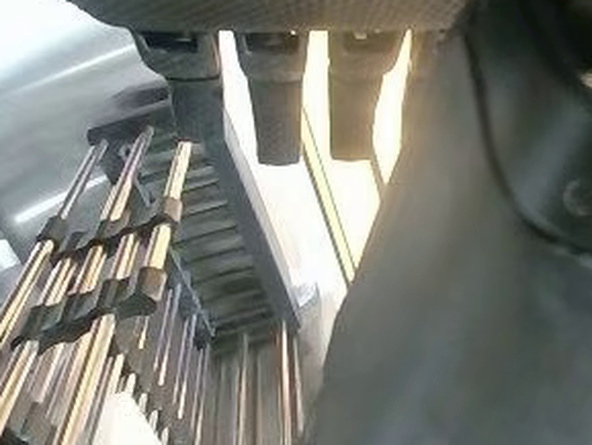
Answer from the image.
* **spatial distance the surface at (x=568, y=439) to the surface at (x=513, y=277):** 2.1 cm.
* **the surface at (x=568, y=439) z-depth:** 6.6 cm.
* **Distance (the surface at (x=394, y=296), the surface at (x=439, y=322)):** 0.7 cm.
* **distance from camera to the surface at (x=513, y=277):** 5.9 cm.
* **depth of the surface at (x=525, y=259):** 5.8 cm.
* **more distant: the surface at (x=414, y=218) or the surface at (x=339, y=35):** The surface at (x=339, y=35).
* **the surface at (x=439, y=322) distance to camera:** 6.6 cm.
